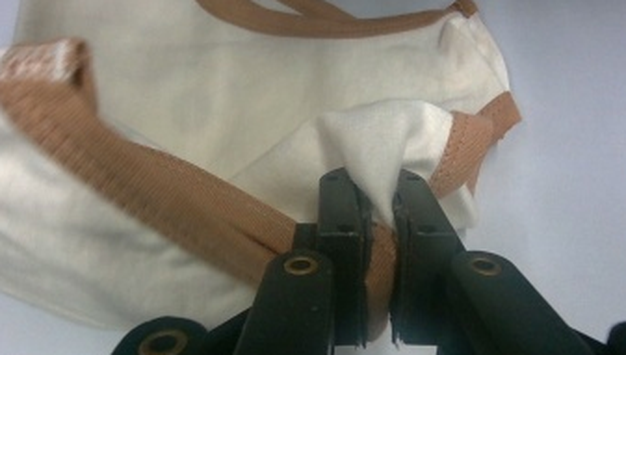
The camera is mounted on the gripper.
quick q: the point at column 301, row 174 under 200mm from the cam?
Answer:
Yes
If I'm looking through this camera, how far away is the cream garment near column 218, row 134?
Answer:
184mm
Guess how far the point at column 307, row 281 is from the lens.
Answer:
68mm
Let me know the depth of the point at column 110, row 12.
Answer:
218mm
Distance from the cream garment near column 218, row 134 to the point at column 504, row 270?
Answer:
143mm
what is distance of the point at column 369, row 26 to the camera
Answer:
185mm
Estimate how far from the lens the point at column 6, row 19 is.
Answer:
239mm
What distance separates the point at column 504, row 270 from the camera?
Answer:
68mm
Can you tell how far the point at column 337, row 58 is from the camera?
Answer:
184mm
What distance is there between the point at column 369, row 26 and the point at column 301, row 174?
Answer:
100mm
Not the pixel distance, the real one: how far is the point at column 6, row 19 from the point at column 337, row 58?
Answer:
197mm
